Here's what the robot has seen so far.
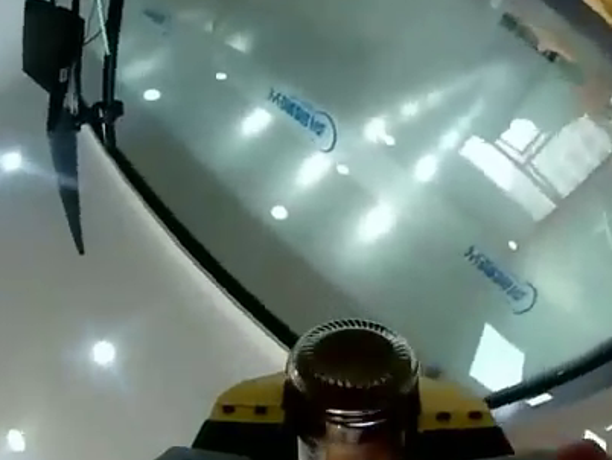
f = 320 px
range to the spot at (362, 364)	0.09 m
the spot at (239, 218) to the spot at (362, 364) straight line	1.20 m
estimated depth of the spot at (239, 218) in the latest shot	1.25 m
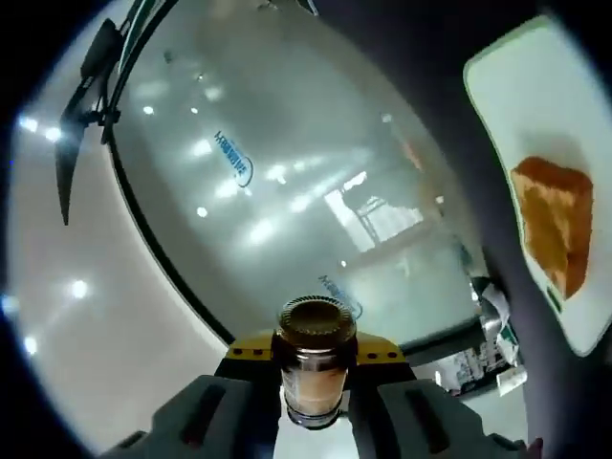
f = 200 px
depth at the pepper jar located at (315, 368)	0.08 m
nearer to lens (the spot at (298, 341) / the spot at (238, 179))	the spot at (298, 341)
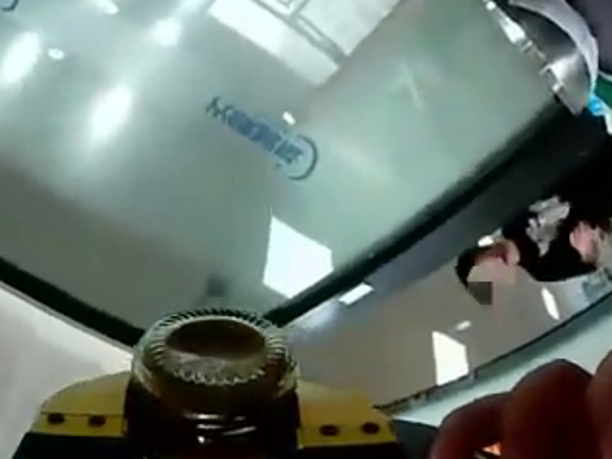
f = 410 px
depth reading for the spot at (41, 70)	0.63 m
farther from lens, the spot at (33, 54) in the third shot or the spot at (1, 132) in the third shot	the spot at (1, 132) in the third shot
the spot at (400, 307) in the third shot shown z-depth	1.32 m
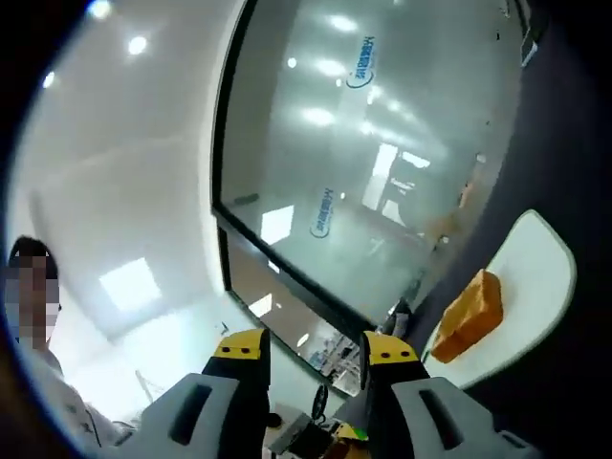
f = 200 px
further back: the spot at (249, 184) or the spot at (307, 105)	the spot at (249, 184)
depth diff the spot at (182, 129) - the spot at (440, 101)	0.60 m
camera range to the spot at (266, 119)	0.89 m
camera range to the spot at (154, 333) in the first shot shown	1.37 m
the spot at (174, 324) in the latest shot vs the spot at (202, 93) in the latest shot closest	the spot at (202, 93) in the latest shot
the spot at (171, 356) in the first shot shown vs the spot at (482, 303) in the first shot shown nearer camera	the spot at (482, 303) in the first shot shown
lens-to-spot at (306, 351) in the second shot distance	0.08 m
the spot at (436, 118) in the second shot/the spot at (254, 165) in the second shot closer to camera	the spot at (436, 118) in the second shot
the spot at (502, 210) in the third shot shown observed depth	0.84 m
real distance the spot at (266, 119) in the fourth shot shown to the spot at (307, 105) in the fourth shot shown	0.27 m
